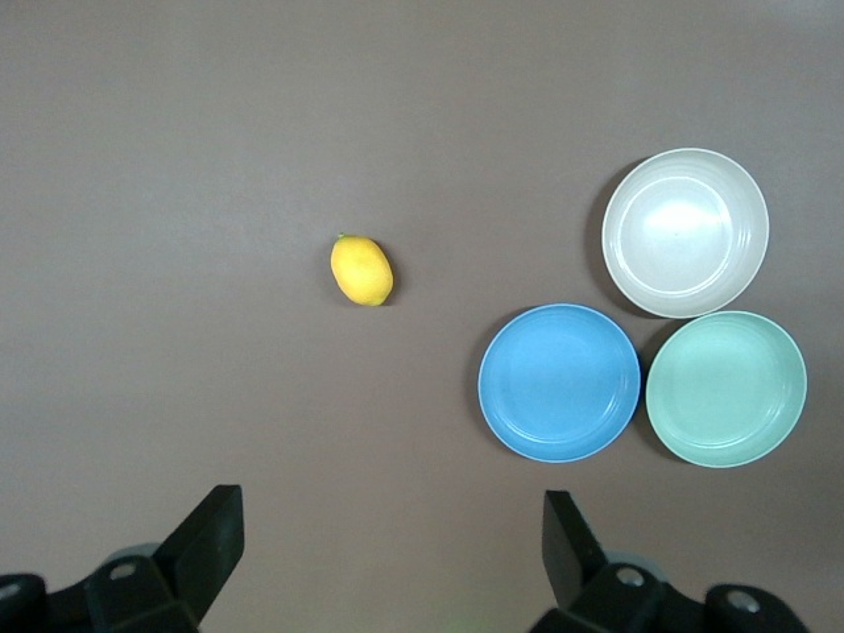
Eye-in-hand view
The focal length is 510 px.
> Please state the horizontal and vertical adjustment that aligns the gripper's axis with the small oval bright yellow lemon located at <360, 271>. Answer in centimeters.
6.3 left; 8.3 up
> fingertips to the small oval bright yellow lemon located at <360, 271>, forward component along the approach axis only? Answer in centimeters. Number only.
41.3
